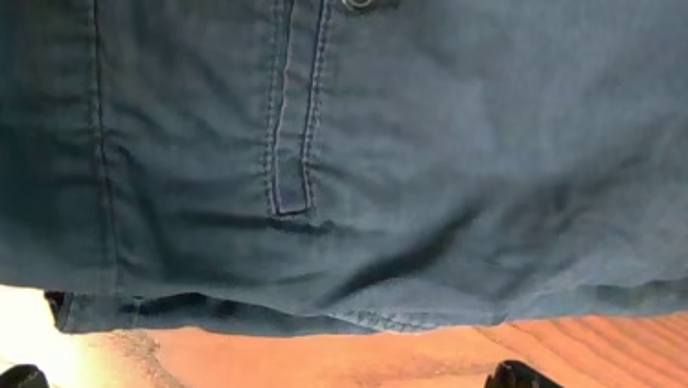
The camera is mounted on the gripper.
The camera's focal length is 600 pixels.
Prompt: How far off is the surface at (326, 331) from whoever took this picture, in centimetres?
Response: 23.5

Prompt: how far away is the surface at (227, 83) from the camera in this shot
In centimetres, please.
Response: 18.5

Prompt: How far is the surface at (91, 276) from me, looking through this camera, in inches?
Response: 7.0

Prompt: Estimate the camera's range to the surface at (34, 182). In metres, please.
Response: 0.169

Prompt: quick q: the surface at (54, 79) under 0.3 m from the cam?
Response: yes

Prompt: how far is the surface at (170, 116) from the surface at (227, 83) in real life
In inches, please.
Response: 0.8

